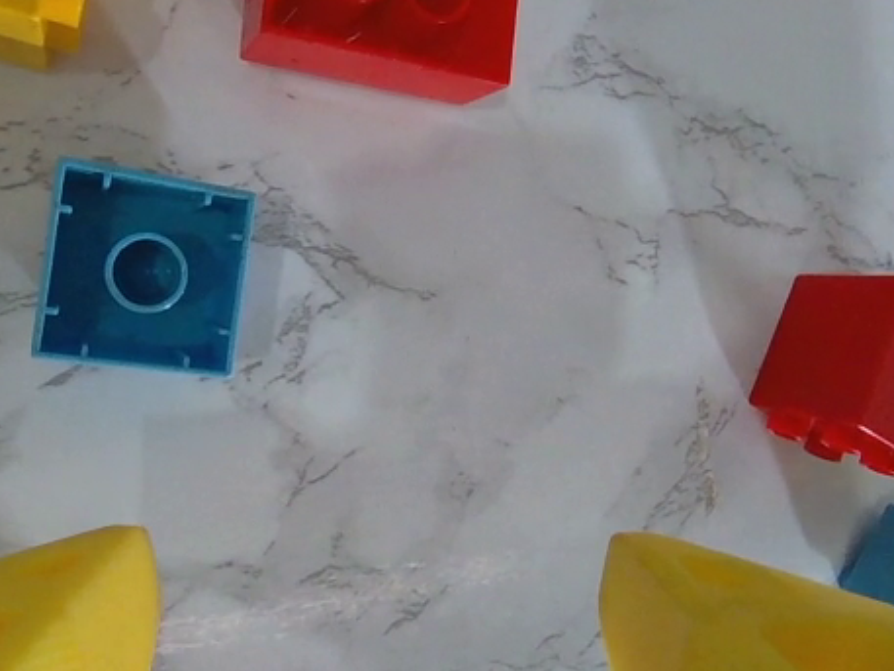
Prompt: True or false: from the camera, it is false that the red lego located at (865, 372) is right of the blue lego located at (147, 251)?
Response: False.

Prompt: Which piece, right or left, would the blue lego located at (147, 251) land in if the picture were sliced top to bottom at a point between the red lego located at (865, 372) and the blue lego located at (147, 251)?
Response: Left.

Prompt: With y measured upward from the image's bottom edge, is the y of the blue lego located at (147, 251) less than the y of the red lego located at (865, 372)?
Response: No.

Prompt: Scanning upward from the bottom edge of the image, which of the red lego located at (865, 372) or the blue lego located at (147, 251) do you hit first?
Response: The red lego.

